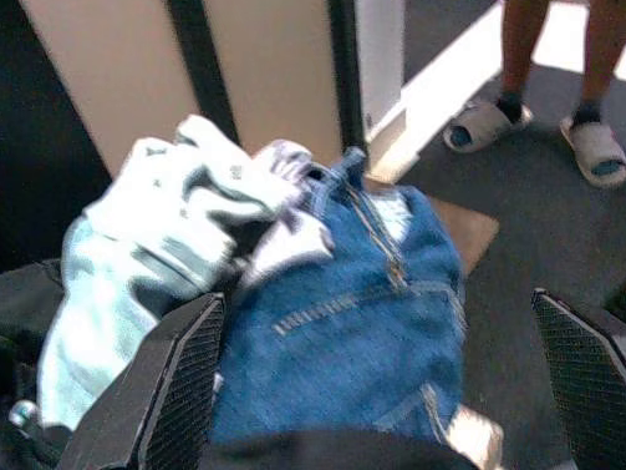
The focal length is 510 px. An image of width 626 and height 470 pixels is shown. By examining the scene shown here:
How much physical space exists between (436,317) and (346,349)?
5.5 cm

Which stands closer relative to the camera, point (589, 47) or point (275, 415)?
point (275, 415)

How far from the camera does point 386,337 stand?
0.237 meters

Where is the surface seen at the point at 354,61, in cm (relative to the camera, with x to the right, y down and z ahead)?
(8.7, -36.3, 105.4)

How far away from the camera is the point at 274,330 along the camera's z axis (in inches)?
8.71

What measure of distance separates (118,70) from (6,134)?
15.80 inches

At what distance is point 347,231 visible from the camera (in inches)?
9.79

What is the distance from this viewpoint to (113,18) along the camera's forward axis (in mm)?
683

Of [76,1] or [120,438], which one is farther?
[76,1]

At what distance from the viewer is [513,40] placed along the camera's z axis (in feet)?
3.844

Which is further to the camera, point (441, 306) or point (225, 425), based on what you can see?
point (441, 306)

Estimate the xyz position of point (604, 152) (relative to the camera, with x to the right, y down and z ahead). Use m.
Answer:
(0.674, -0.190, 1.129)

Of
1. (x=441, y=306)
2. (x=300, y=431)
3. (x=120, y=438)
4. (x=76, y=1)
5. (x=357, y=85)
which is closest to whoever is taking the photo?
(x=120, y=438)

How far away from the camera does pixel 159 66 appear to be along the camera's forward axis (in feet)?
2.500

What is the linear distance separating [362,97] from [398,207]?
898 mm

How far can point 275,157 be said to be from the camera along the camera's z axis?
28.9 centimetres

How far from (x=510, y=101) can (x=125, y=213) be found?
1.260m

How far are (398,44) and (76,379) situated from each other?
3.835ft

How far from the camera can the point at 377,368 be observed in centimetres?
22.9

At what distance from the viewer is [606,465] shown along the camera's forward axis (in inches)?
3.17

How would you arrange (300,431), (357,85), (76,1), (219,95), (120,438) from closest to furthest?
(120,438) → (300,431) → (76,1) → (219,95) → (357,85)

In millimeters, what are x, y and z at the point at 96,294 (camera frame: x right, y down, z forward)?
(-79, 22, 185)

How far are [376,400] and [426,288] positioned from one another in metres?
0.064
